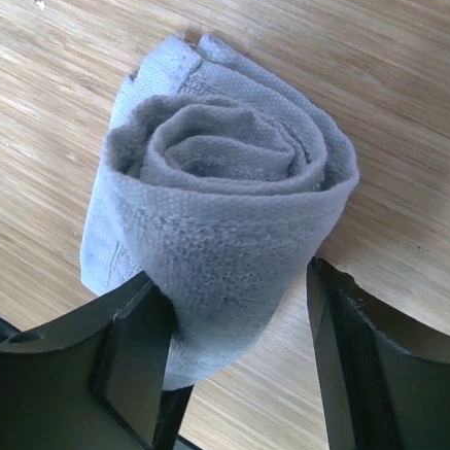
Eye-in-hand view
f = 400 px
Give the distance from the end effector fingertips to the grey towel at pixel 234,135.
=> Distance is 53 mm.
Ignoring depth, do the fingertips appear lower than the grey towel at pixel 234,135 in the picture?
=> Yes.
